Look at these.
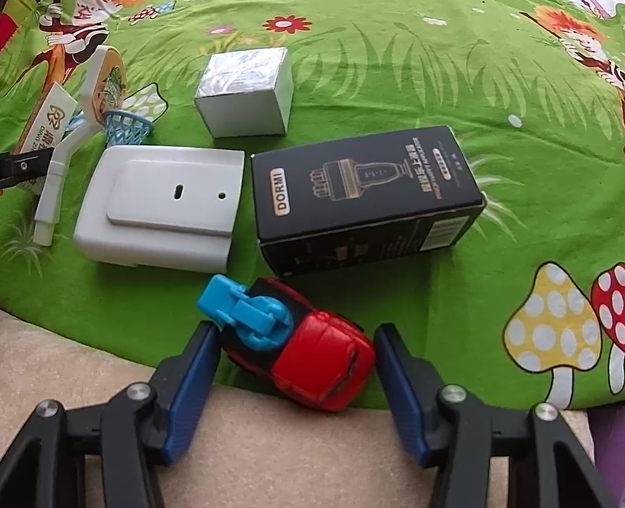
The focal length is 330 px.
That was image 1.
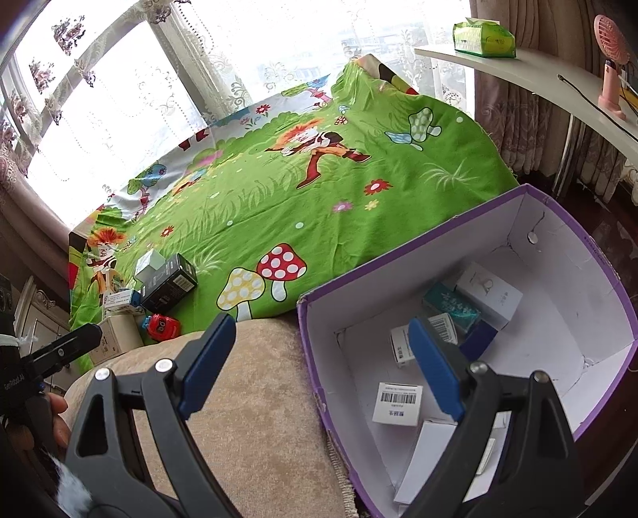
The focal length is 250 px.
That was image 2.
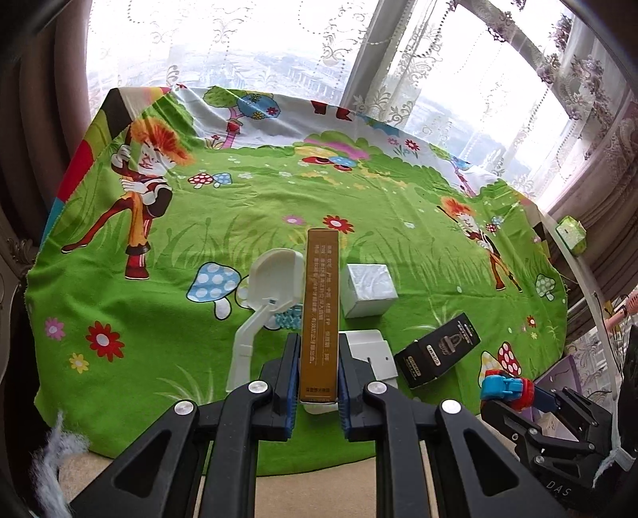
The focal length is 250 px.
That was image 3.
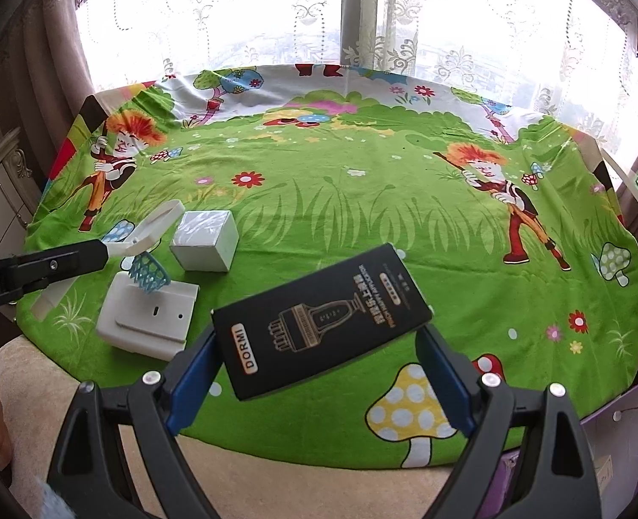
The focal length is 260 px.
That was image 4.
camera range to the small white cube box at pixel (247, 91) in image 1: 15 centimeters
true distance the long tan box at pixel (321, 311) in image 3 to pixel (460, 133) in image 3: 75 centimeters
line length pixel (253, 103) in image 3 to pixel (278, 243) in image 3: 40 centimeters
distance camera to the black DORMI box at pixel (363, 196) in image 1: 11 centimeters
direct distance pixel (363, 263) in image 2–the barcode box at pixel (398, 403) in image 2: 14 centimeters
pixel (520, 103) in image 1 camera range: 18 centimeters
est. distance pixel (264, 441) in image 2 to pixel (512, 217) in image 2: 35 centimeters
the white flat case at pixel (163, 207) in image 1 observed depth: 14 centimeters
